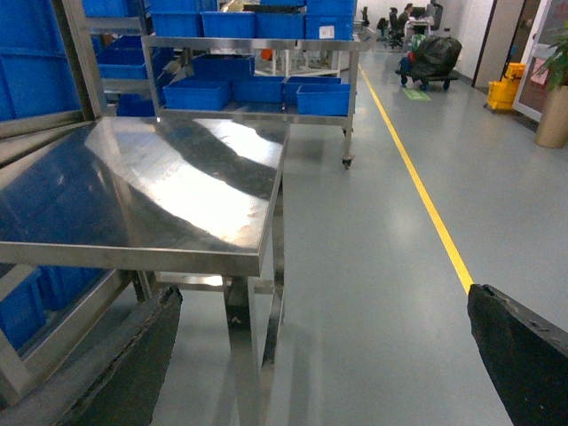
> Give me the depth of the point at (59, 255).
0.484 m.
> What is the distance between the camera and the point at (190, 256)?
0.470 m.
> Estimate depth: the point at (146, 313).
0.085 m.
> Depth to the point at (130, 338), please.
0.076 m.
